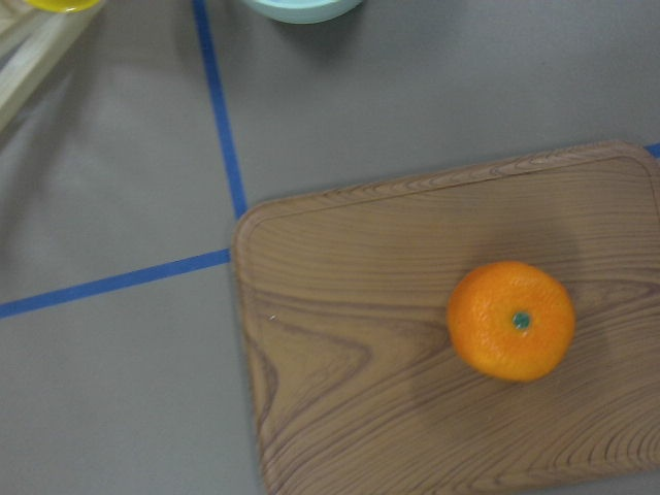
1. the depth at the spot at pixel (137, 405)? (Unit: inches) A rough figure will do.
13
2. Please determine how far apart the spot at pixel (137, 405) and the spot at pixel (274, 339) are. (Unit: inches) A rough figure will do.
4
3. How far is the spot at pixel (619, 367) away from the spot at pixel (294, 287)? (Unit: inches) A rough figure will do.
9
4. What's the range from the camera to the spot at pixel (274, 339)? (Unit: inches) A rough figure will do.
13
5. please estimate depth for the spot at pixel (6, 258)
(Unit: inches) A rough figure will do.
14
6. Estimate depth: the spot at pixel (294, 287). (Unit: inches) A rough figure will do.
13
